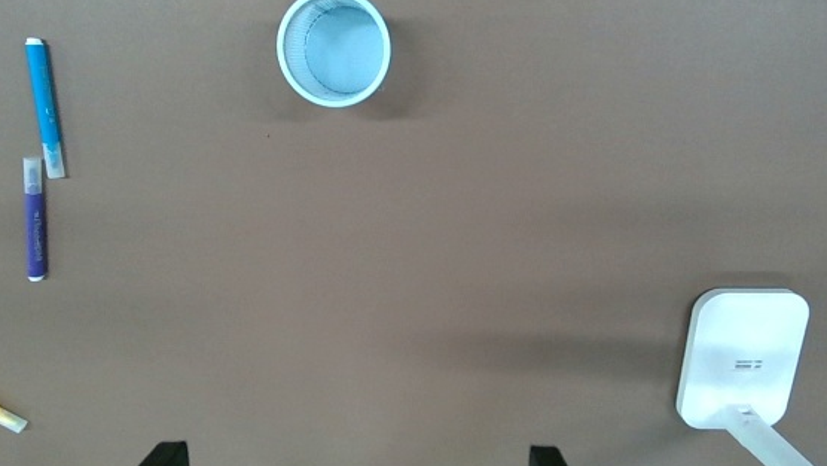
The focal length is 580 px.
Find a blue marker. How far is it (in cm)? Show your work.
Position in the image: (37, 60)
Edge pixels: (34, 38), (56, 178)
Apparent size = √((56 - 34)² + (178 - 38)²) = 142 px
Real size ≈ 13.3 cm
Distance from the camera = focal length × real size / apparent size = 580 × 13.3 / 142 = 54.3 cm
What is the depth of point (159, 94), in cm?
55.8
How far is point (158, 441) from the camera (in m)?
0.683
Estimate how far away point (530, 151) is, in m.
0.572
